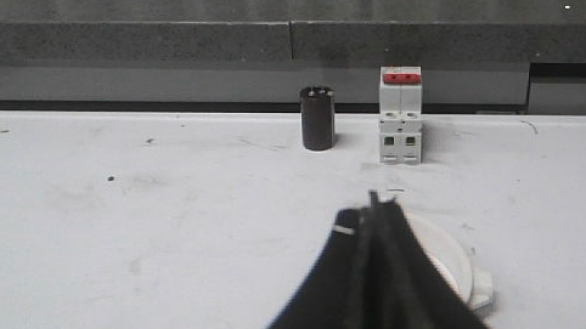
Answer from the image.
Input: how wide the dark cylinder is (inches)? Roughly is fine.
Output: 1 inch.
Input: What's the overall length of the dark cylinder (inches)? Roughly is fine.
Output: 2 inches.
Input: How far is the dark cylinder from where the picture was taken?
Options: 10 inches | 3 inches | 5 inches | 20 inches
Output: 20 inches
